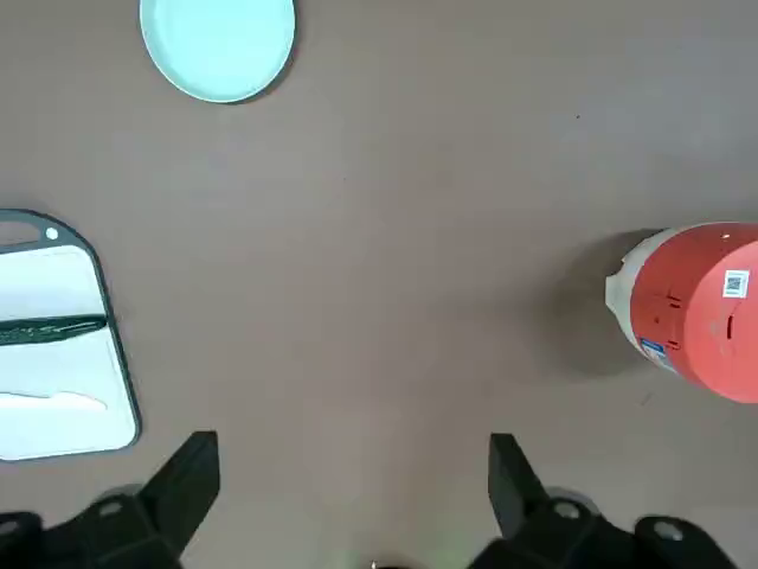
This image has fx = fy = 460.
Which way is the cooker at (698, 311) from the gripper, left or right? right
would 60 cm of forward travel leave the gripper short of the cooker at (698, 311)
Answer yes or no. no
